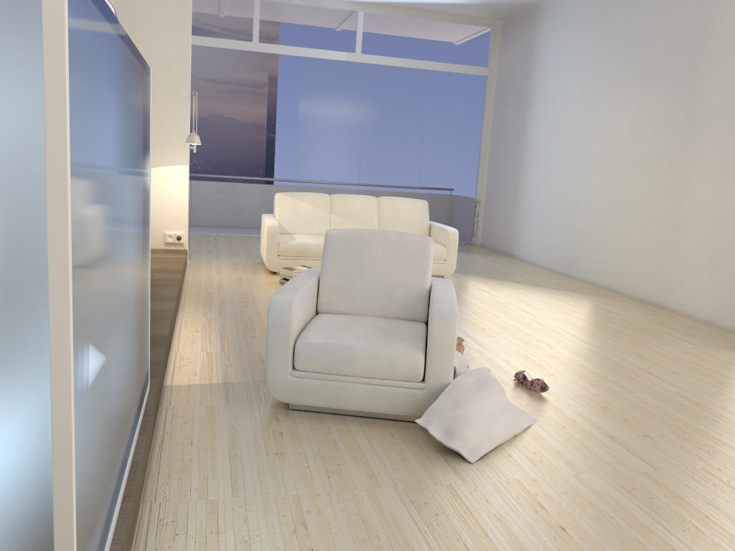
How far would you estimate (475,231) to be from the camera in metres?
10.6

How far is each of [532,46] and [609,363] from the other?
20.2 ft

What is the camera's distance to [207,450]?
2.68 meters

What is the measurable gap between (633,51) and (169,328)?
19.0 ft

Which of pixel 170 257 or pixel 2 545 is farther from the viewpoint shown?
pixel 170 257

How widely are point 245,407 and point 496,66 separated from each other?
852 centimetres

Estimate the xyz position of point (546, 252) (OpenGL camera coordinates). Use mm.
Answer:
(2415, 315, -8583)

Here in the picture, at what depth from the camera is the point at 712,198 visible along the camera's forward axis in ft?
19.0

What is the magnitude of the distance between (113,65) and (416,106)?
8803mm

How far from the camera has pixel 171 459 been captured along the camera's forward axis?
2.58 meters

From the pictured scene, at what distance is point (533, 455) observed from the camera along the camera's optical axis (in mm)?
2826

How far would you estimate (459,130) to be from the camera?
10276 millimetres

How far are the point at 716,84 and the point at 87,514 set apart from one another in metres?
6.20

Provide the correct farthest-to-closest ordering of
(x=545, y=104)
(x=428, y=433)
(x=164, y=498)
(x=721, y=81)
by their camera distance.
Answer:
(x=545, y=104) > (x=721, y=81) > (x=428, y=433) > (x=164, y=498)

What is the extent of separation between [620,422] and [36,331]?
293cm

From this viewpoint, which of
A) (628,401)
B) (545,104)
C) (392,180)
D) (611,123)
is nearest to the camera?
(628,401)

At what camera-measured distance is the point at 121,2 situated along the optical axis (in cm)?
647

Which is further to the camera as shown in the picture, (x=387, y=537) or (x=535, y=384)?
(x=535, y=384)

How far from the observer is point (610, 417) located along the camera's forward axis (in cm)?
334

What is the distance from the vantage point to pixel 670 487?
2.62m

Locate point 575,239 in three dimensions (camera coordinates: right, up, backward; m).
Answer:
(2.59, 0.45, -7.92)

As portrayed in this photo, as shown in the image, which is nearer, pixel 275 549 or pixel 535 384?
pixel 275 549

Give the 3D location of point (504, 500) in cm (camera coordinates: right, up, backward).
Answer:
(52, -86, -243)
